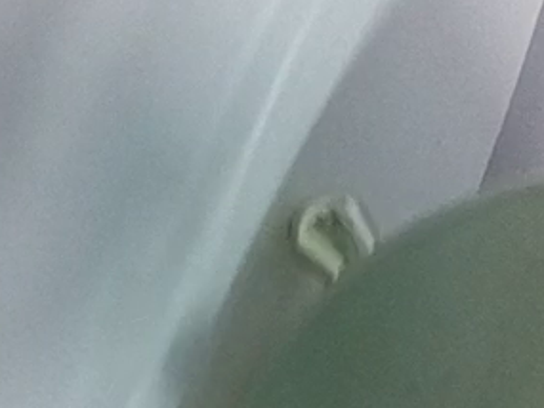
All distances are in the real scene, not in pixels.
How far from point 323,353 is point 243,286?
42 millimetres

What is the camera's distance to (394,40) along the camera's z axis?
234 millimetres

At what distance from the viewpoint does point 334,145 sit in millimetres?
218

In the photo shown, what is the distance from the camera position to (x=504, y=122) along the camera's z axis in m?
0.319

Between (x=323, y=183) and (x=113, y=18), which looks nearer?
(x=113, y=18)

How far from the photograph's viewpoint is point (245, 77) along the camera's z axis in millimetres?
183

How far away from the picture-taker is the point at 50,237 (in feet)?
0.476

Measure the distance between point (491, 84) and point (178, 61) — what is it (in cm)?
18.6

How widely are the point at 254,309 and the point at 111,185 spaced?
68 mm

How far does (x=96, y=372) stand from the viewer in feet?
0.524

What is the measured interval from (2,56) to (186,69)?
2.01 inches

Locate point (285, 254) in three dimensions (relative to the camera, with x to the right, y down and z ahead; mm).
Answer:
(4, 16, 208)

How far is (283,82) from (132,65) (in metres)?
0.054

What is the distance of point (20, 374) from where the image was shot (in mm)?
143

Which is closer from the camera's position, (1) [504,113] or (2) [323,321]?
(2) [323,321]

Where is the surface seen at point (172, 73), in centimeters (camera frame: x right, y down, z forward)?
(-2.5, -3.4, 16.4)

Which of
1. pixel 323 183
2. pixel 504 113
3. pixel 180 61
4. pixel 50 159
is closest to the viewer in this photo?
pixel 50 159

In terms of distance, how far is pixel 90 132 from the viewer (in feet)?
0.491

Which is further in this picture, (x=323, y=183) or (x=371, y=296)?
(x=323, y=183)

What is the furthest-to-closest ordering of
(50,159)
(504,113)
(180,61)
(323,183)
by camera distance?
1. (504,113)
2. (323,183)
3. (180,61)
4. (50,159)

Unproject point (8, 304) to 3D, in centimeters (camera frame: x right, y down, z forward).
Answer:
(-6.0, 2.2, 13.9)

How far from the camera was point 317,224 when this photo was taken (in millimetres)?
210

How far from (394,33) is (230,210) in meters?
0.098
